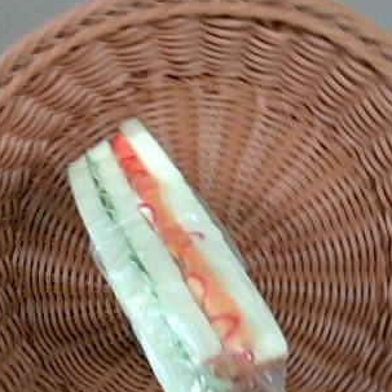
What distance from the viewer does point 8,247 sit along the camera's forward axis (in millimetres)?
283

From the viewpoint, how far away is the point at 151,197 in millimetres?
226

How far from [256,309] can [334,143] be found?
0.133m

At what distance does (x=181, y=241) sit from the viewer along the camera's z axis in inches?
8.18

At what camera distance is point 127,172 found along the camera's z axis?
24.1 centimetres

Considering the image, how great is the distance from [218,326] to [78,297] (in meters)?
0.125

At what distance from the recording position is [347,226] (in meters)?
0.286

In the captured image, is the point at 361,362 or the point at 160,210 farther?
the point at 361,362

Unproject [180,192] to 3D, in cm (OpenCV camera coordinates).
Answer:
(-0.7, -0.1, 22.4)

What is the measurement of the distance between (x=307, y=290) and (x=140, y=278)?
0.124 m

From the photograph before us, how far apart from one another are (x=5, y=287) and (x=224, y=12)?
0.623 feet

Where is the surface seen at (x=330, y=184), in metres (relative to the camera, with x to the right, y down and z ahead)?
(0.075, -0.006, 0.283)

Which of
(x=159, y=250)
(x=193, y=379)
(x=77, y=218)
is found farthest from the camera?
(x=77, y=218)

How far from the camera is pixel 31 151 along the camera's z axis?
27.1cm

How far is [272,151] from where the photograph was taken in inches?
11.05

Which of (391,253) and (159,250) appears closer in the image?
(159,250)

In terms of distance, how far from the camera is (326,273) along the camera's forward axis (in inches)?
11.36

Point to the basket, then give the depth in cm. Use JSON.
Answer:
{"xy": [386, 124], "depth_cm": 25.7}
